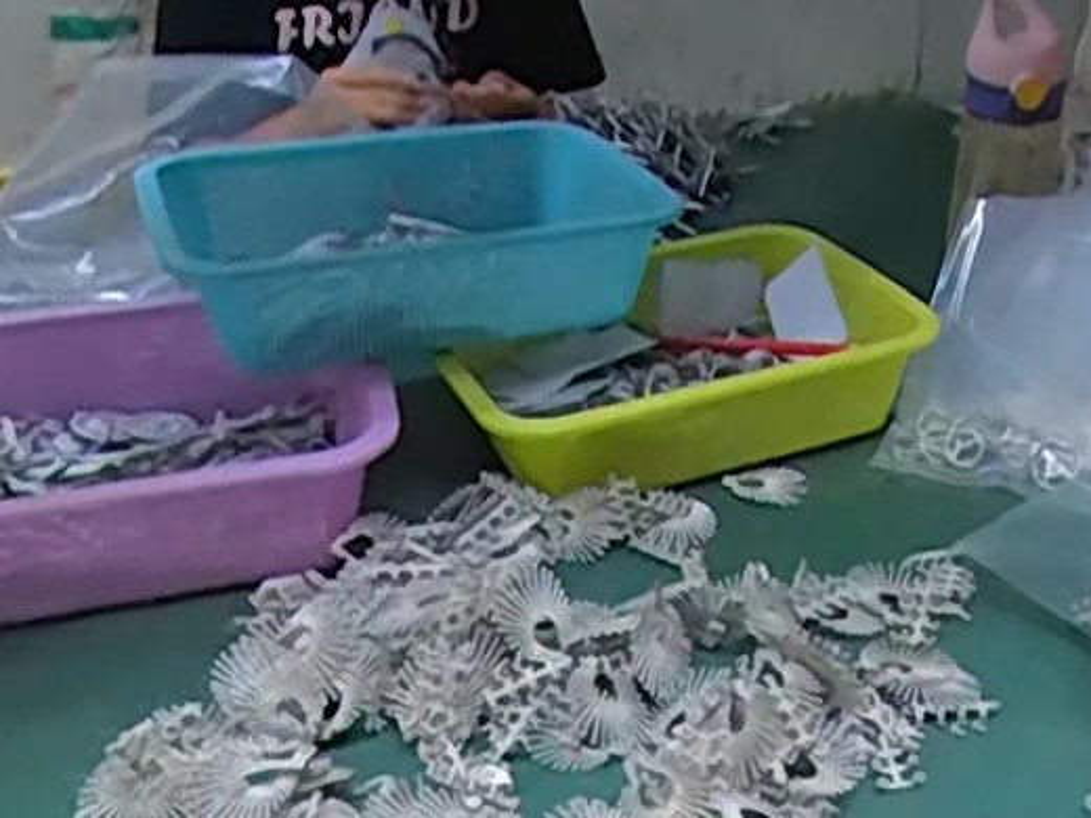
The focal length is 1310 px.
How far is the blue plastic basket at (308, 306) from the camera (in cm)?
73.4
